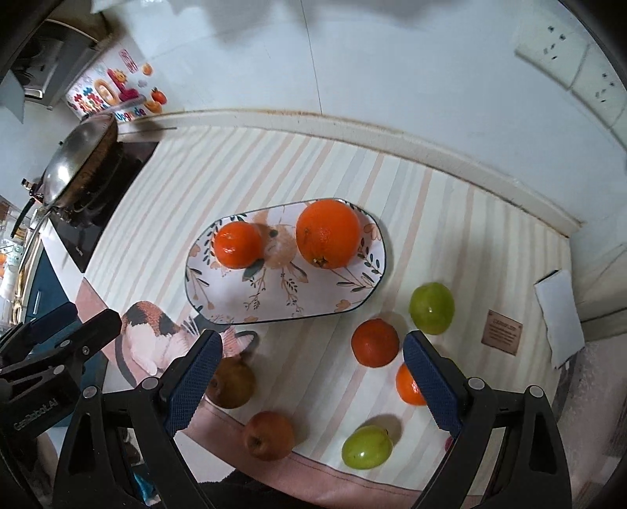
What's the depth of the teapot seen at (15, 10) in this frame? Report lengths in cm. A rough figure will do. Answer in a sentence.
I'd need a view that shows the teapot, and this one doesn't.
Locate the large orange with one point.
(328, 233)
What is the distance between the camera and the floral oval plate seen at (282, 302)? Report lengths in cm. A rough figure will do. Answer in a sentence.
The estimated depth of the floral oval plate seen at (282, 302) from the camera is 31 cm.
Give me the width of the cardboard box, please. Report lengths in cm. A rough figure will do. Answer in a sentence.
I'd need a view that shows the cardboard box, and this one doesn't.
Find the small brown tag. Give the pixel, then the depth in cm.
(502, 332), 26 cm
